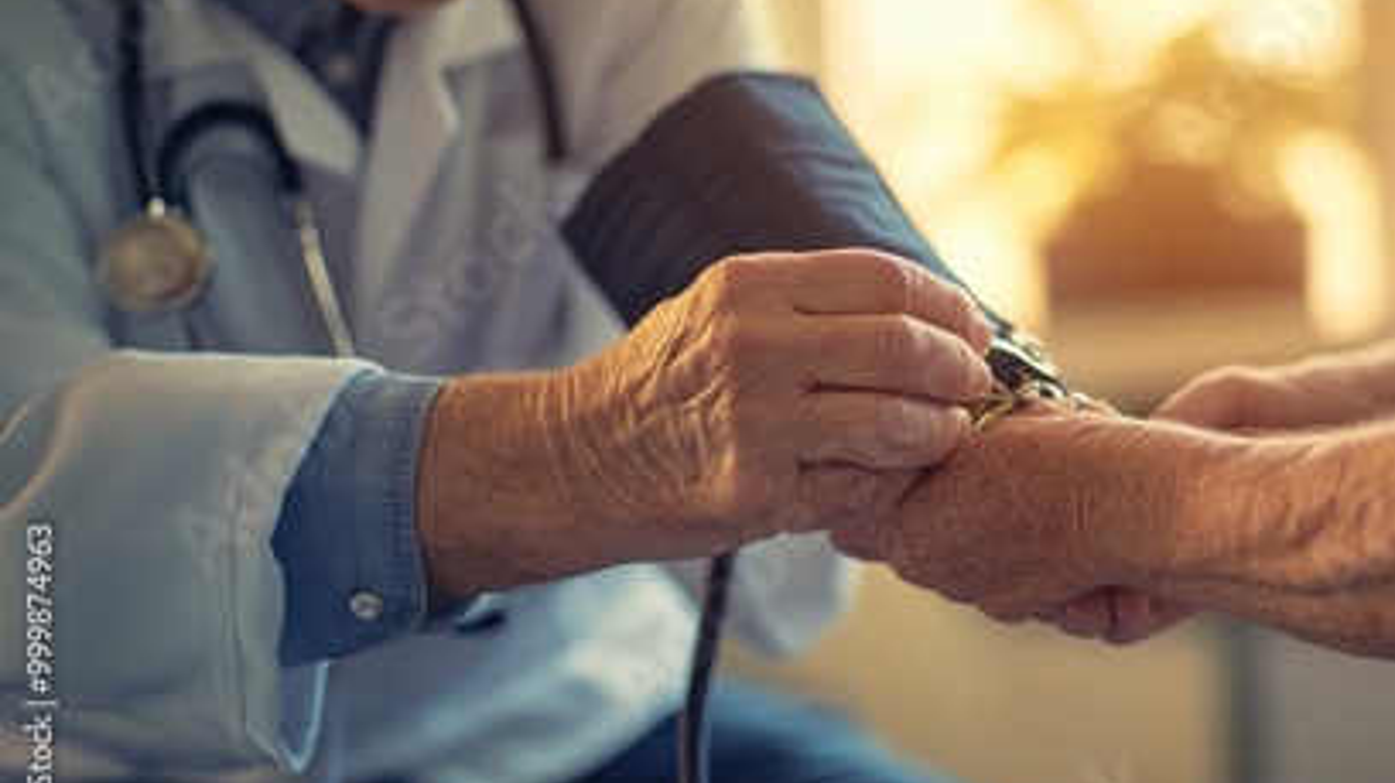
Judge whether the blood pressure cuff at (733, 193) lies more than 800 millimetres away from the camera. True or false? true
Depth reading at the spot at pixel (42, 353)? approximately 1121 millimetres
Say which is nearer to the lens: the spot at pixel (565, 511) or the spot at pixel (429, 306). the spot at pixel (565, 511)
